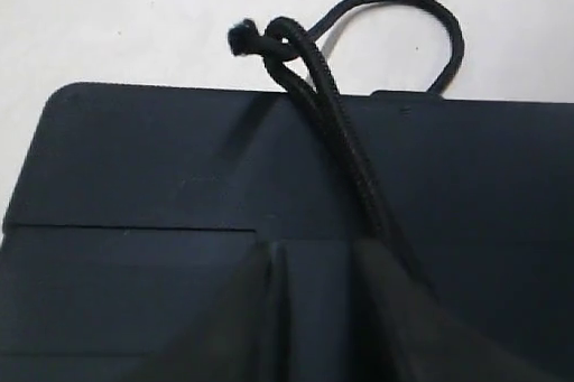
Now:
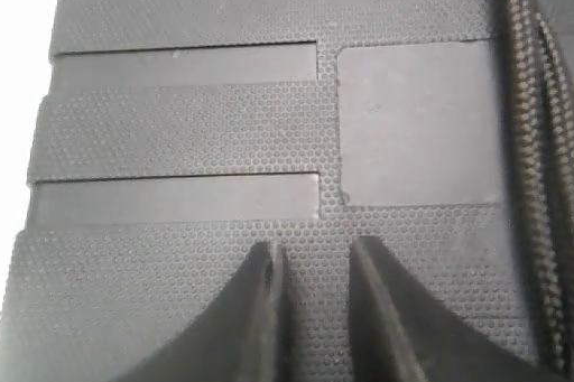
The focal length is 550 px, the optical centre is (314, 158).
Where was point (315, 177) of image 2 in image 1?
hidden
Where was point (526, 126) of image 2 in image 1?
hidden
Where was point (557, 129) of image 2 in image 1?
hidden
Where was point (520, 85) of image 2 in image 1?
hidden
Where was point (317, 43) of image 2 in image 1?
[257, 231]
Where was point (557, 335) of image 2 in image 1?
out of view
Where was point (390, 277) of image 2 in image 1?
on the gripper
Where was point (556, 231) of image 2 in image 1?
out of view
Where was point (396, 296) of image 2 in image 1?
on the gripper
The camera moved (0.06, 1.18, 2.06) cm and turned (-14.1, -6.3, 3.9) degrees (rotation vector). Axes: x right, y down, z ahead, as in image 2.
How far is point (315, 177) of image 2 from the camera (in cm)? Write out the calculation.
In image 1: hidden, so can't triangulate
Depth ~ 13.3 cm
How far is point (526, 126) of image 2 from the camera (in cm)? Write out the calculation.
In image 1: hidden, so can't triangulate
Depth ~ 12.7 cm
